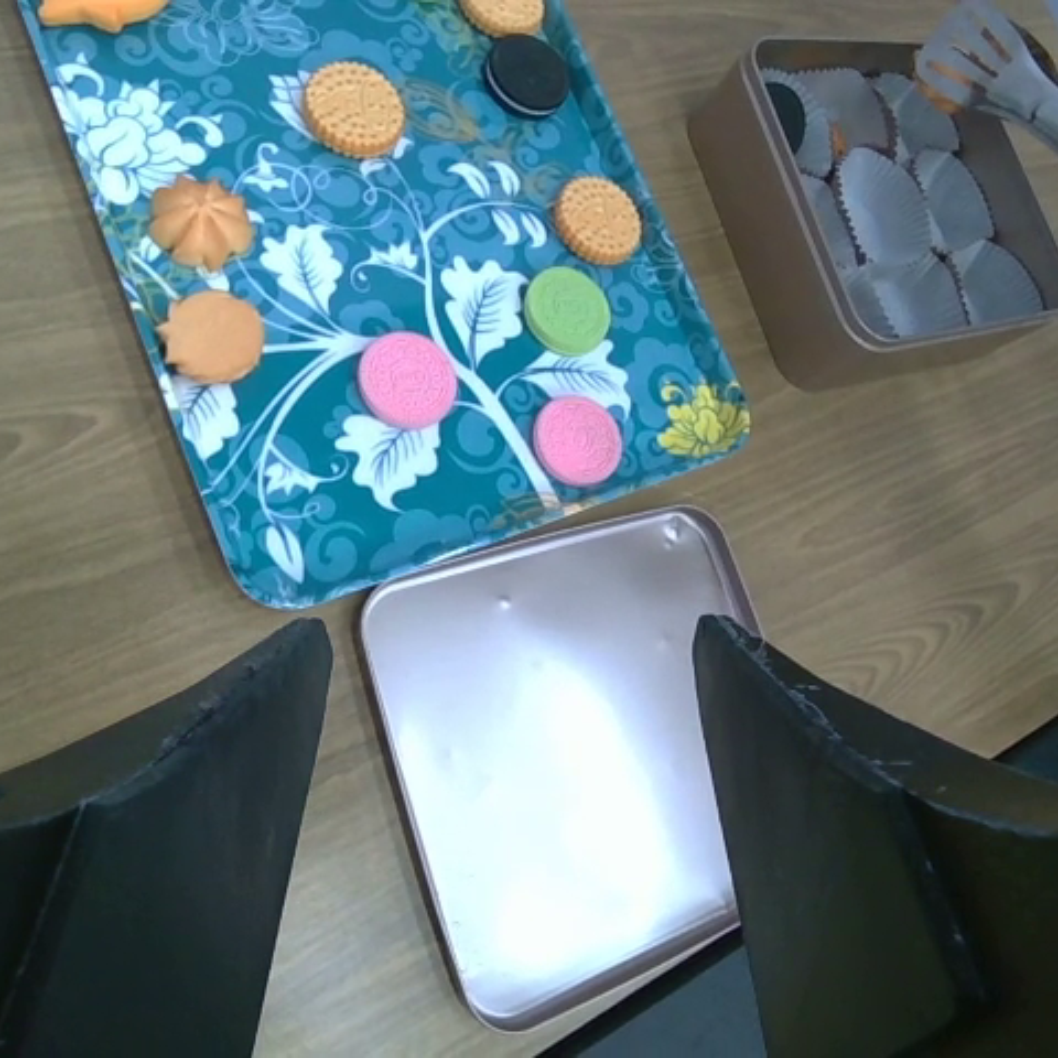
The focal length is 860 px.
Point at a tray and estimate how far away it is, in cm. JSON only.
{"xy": [446, 490], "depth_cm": 37.9}
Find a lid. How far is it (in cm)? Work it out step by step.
Pixel: (556, 838)
Edge pixels: (530, 537), (646, 979)
Span in the image = sqrt((646 - 530)^2 + (979 - 537)^2) = 457 px
Physical span ≈ 19.5 cm
Depth = focal length * physical span / span in the image = 860 * 19.5 / 457 = 36.7 cm
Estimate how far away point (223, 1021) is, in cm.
9.9
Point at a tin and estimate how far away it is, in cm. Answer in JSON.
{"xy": [774, 243], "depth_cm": 45.7}
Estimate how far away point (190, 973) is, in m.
0.089
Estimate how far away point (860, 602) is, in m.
0.456
